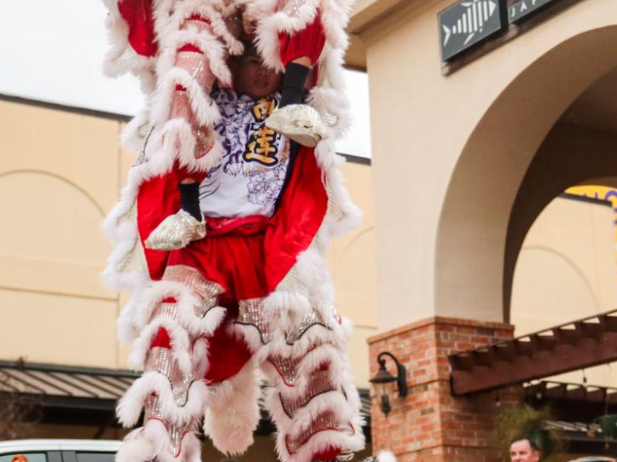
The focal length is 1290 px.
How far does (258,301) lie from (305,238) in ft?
0.77

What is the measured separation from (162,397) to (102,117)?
1923cm

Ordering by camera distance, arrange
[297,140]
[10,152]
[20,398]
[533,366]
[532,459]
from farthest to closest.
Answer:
[10,152] → [20,398] → [533,366] → [532,459] → [297,140]

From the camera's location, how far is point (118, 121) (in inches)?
888

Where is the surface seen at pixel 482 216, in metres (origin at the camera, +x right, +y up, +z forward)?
(1.56, 0.14, 11.67)

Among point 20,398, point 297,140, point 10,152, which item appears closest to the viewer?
point 297,140

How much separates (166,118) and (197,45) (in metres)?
0.24

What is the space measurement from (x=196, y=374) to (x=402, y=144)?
861cm

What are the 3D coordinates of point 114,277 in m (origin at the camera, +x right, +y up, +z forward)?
(-0.62, -0.15, 4.12)

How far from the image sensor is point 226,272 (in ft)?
12.4

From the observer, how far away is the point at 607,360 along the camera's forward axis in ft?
33.6

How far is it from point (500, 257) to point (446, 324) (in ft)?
2.84

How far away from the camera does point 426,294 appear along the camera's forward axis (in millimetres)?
11597

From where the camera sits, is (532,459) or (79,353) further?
(79,353)

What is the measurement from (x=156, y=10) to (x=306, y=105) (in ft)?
1.96

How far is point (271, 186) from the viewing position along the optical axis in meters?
3.89

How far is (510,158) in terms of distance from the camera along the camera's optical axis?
11.6m

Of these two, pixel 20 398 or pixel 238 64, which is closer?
pixel 238 64

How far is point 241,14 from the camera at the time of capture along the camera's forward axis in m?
3.97

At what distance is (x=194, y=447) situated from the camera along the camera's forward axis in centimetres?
367

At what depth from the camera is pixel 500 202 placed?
11707 millimetres

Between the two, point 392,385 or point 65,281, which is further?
point 65,281

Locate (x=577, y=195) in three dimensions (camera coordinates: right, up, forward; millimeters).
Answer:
(5646, 756, 27355)
